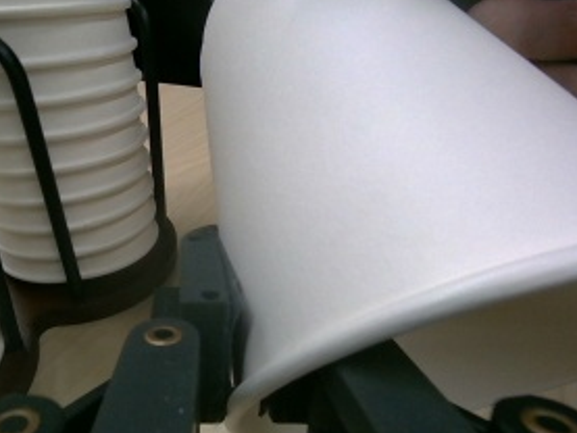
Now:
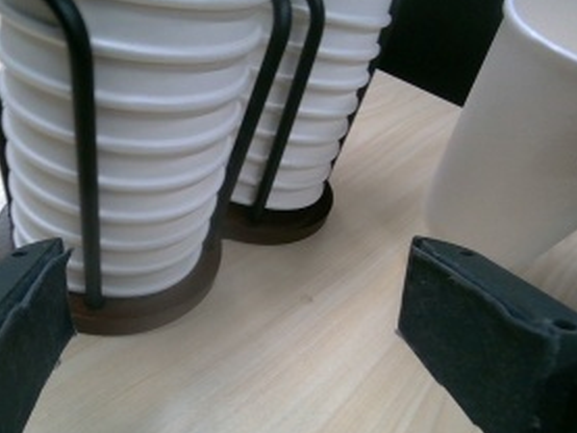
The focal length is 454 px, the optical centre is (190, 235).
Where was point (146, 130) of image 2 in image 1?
out of view
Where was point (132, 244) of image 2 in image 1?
out of view
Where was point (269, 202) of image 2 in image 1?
[84, 272]
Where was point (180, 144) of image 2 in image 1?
out of view
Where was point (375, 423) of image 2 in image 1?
out of view
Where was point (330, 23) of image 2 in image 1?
[36, 69]
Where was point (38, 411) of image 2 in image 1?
out of view
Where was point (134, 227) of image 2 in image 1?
out of view
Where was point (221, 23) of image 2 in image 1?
out of view
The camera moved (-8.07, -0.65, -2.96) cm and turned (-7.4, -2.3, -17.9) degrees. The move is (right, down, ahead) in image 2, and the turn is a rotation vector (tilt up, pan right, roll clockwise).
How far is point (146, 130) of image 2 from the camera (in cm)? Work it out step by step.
In image 1: out of view, so can't triangulate
Depth by eye ≈ 13.7 cm
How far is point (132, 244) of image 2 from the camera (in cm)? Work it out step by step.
In image 1: out of view, so can't triangulate
Depth by eye ≈ 16.8 cm
